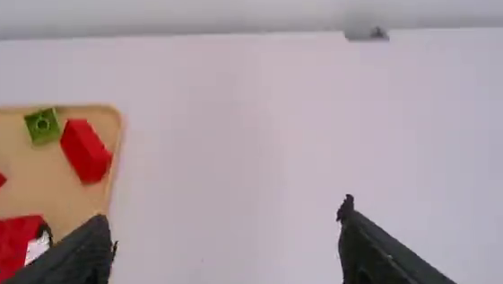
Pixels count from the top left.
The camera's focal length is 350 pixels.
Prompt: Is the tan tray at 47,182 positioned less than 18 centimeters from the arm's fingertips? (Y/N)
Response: N

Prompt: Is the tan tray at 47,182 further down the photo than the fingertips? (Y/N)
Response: N

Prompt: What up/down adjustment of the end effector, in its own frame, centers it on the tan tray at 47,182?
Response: 14.8 centimeters down

